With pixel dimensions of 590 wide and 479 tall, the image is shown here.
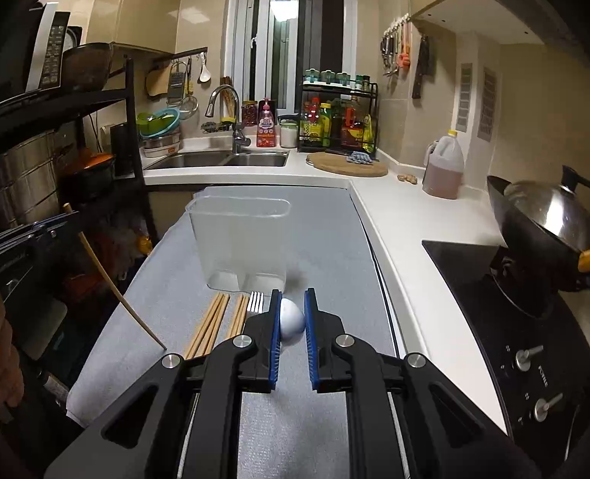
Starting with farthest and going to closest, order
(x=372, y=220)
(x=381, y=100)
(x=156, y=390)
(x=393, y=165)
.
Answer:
(x=381, y=100)
(x=393, y=165)
(x=372, y=220)
(x=156, y=390)

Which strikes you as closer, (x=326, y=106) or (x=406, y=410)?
(x=406, y=410)

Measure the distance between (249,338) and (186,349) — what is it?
0.269m

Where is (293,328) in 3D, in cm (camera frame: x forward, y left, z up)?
(11.2, 0.1, -4.5)

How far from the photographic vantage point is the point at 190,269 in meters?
0.426

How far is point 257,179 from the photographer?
0.789 m

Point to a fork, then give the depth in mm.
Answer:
(255,301), 367 mm

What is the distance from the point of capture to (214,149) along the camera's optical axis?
1215mm

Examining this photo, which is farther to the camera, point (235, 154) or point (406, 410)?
point (235, 154)

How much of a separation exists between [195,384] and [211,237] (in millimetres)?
293

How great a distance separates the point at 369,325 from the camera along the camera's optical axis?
1.082 ft

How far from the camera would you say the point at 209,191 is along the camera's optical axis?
762 mm

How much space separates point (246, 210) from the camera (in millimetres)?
316

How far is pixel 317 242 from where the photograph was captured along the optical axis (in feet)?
1.707

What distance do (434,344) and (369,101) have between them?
1231 millimetres

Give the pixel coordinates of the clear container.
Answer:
[239, 239]

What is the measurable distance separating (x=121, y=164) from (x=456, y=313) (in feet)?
4.034

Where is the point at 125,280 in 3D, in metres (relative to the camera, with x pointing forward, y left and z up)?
(0.781, 0.717, -0.173)

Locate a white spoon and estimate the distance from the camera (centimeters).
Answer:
[291, 321], 11.3 centimeters

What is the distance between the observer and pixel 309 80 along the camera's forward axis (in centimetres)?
95.6
